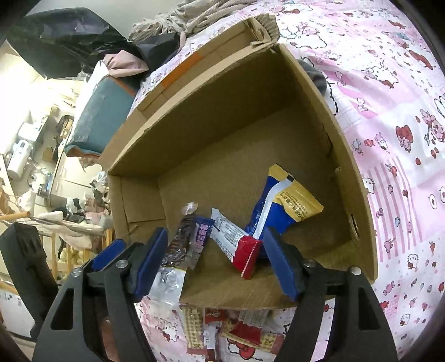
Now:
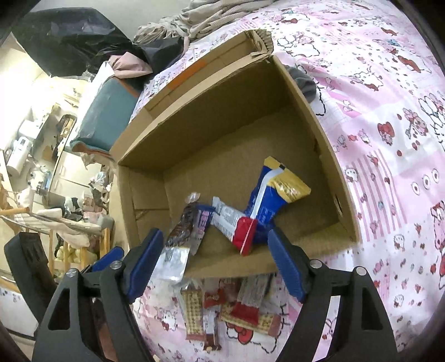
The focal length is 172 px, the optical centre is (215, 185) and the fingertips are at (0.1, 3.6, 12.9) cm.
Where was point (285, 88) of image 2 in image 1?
[293, 82]
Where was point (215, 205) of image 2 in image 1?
[214, 218]
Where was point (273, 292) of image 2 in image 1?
[277, 315]
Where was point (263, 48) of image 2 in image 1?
[266, 36]
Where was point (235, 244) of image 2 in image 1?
[236, 266]
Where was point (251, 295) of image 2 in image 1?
[253, 316]
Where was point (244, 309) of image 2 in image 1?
[246, 328]
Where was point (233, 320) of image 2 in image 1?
[234, 338]
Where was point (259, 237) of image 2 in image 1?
[262, 257]
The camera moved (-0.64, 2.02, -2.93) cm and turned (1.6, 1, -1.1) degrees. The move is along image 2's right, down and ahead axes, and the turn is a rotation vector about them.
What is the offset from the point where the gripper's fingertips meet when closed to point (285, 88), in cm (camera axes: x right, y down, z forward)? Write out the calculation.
In image 1: (293, 82)
Lens distortion: too large to triangulate
Estimated depth ≈ 16.6 cm
Right of the camera ≈ 8.2 cm
Down from the camera ≈ -11.3 cm
From the fingertips = (right, down, depth) − fingertips = (8.2, -11.3, 16.6) − (0.1, 3.6, 12.9) = (8.1, -14.9, 3.7) cm
Would closing now pinch that exact spot? no
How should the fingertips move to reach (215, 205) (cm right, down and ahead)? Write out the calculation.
In image 1: (214, 218)
Lens distortion: small
Corrected for the turn = (214, 218) rotated by (-1.6, -1, 1.1) degrees = (210, 223)
Shift in y = 223 − 205 = 18 px
Pixels from centre = 223 − 185 = 38 px
Depth = (focal length × move down − pixels from centre × move ahead) ÷ shift = (172 × 2.02 − 38 × (-2.93)) ÷ 18 = (347.44 − (-111.34)) ÷ 18 = 458.78 ÷ 18 = 25.5 cm
Right of the camera = (x − centre x) × depth ÷ focal length = (215 − 215) × 25.5 ÷ 172 = 0.0 cm
Down from the camera = (y − centre y) × depth ÷ focal length = (205 − 185) × 25.5 ÷ 172 = 3.0 cm
From the fingertips = (right, down, depth) − fingertips = (0.0, 3.0, 25.5) − (0.1, 3.6, 12.9) = (-0.1, -0.6, 12.6) cm
Would closing now pinch that exact spot? no
